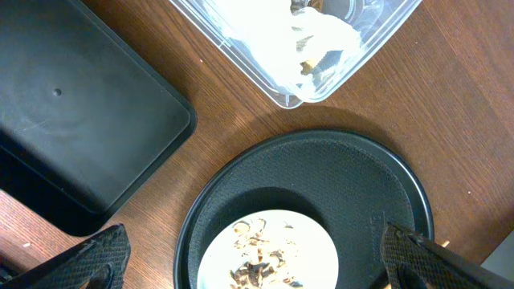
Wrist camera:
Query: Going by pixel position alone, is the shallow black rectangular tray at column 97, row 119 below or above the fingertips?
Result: In the image, the shallow black rectangular tray at column 97, row 119 is above the fingertips.
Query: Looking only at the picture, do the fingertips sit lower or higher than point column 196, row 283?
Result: The fingertips are higher in the picture.
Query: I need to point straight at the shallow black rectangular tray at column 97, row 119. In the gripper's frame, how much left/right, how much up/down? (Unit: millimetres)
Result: You'd move 180 mm left and 29 mm down.
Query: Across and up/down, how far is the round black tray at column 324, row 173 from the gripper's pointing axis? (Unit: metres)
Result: You'd move 0.088 m right and 0.115 m down.
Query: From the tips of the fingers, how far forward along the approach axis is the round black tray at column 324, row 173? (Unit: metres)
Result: I'd say 0.226 m.
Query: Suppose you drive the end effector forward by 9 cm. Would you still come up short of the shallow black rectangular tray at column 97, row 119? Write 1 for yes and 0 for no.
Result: 1
